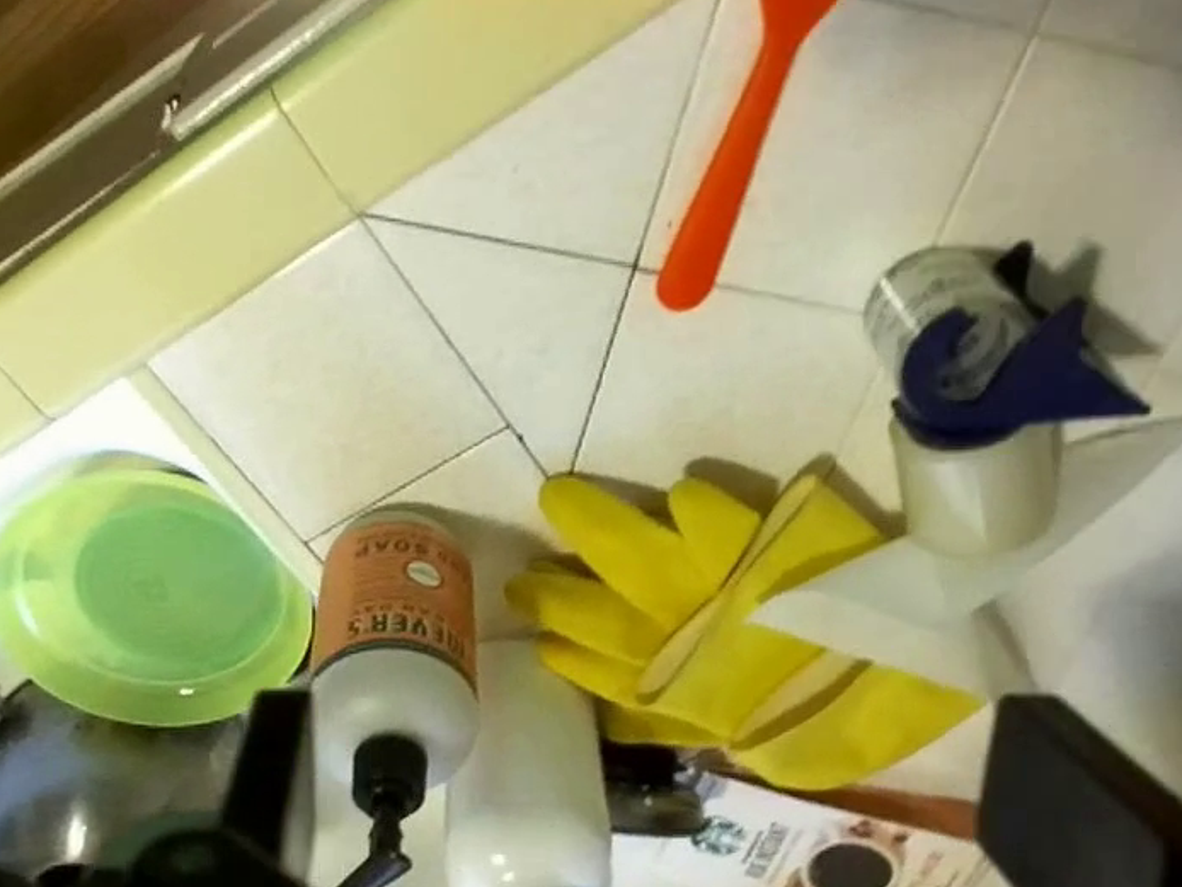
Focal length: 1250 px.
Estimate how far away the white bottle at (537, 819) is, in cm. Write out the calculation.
Real size ≈ 6.6 cm
Opposite edges: (447, 819), (608, 819)
Apparent size = 608 - 447 = 161 px
Depth = focal length · real size / apparent size = 1250 · 6.6 / 161 = 51.2 cm
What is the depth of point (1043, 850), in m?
0.146
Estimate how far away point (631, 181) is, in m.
0.453
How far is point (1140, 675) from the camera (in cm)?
58.7
